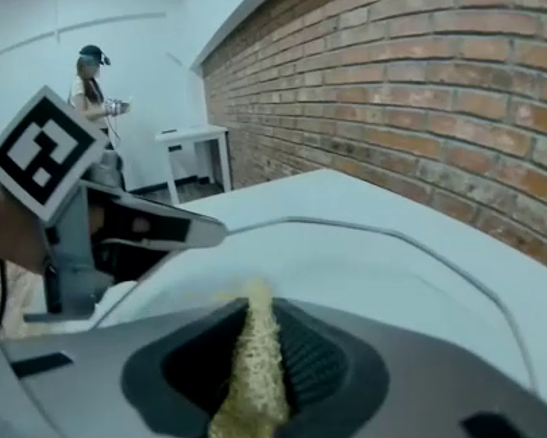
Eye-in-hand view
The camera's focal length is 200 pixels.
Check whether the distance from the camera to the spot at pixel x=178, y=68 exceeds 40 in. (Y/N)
Y.
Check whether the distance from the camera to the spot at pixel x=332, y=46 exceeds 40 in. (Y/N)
N.
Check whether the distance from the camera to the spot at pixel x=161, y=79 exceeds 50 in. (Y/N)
Y.
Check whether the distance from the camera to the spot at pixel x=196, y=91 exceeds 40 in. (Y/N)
Y.
